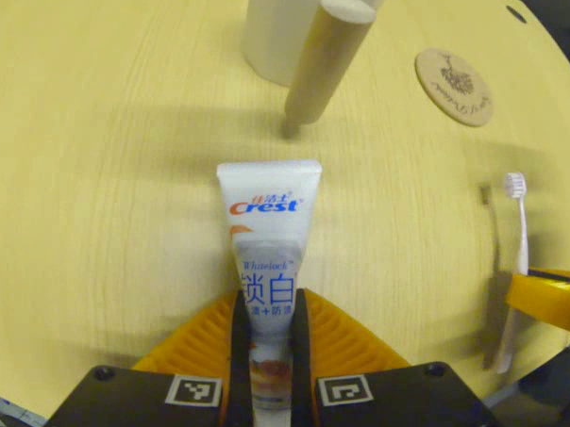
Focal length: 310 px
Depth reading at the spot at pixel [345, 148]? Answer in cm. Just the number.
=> 20.0
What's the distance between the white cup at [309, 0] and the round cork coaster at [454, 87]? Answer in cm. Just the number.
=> 19.2
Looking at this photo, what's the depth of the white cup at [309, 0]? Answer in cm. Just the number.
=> 11.8
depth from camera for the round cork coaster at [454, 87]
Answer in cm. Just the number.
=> 23.4
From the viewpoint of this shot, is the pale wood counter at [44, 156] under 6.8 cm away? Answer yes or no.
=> No
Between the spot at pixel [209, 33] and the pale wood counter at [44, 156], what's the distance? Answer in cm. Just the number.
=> 17.0
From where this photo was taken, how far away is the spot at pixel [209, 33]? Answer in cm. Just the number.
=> 20.0
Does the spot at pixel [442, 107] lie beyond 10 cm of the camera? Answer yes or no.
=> Yes
